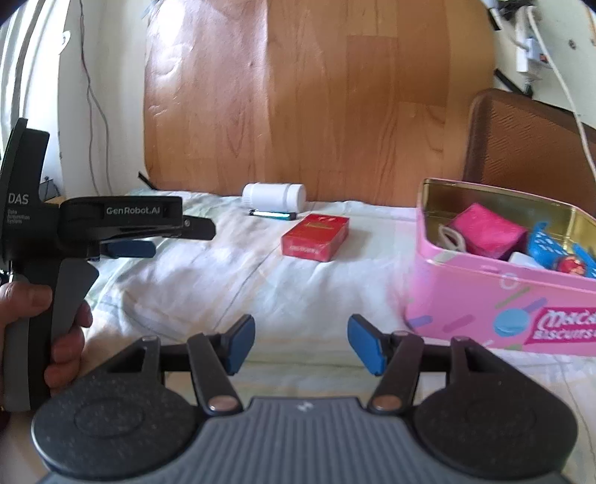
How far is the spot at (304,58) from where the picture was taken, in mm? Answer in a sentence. The camera is separated from the spot at (304,58) by 398 mm.
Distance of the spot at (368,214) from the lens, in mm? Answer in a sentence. Seen from the camera, the spot at (368,214) lies at a depth of 438 mm.
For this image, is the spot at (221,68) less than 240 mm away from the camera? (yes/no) no
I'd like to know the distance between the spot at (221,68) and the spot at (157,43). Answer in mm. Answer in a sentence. From the spot at (221,68) to the spot at (157,43) it is 230 mm.
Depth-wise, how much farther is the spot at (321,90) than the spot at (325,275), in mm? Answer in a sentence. The camera's distance to the spot at (321,90) is greater than its distance to the spot at (325,275) by 155 mm.
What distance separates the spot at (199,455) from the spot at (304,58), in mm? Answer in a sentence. A string stretched from the spot at (199,455) to the spot at (304,58) would measure 528 mm.
